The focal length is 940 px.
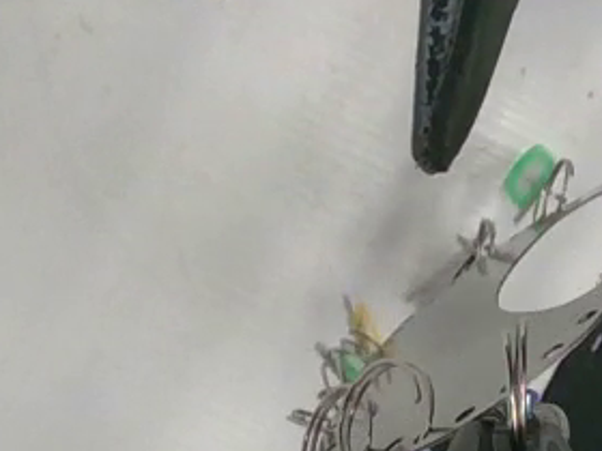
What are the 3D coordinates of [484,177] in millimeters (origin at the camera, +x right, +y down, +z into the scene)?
(76, -20, 383)

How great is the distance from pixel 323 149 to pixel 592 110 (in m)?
0.111

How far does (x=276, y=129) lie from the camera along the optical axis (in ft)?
1.291

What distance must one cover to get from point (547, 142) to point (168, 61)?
6.03 inches

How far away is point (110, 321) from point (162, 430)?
0.162 feet

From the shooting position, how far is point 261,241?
39.6 centimetres

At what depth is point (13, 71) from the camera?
40.6 cm

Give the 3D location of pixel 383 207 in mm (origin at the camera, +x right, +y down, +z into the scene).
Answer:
(35, -7, 389)

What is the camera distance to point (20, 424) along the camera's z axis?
0.411m

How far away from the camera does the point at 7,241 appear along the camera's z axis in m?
0.409

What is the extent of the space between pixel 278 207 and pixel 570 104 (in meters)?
0.127

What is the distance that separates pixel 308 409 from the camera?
0.392m

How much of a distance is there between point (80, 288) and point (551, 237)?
192 millimetres

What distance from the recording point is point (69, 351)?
40.8 centimetres

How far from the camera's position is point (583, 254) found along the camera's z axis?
378 mm

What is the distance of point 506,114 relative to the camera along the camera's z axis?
38.1 cm

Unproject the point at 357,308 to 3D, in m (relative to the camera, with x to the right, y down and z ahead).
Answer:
(0.024, 0.034, 0.392)

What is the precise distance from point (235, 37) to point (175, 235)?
8.2cm
